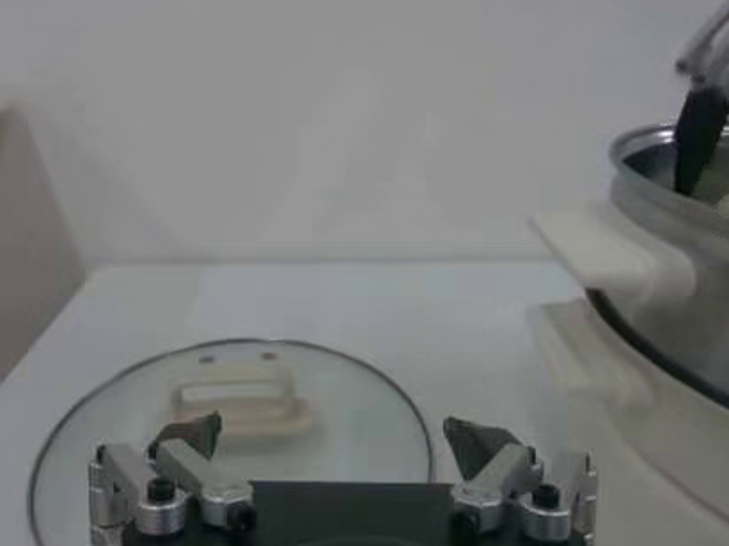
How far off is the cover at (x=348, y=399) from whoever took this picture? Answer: The cover at (x=348, y=399) sits about 18.4 inches away.
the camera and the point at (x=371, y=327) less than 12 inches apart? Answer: No
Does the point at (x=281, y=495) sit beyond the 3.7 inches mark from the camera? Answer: Yes
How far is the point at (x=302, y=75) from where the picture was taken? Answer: The point at (x=302, y=75) sits about 24.3 inches away.
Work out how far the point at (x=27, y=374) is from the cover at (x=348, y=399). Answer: I'd say 11.1 inches.
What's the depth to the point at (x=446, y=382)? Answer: 19.6 inches or so.
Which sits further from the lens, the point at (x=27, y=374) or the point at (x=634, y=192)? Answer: the point at (x=27, y=374)
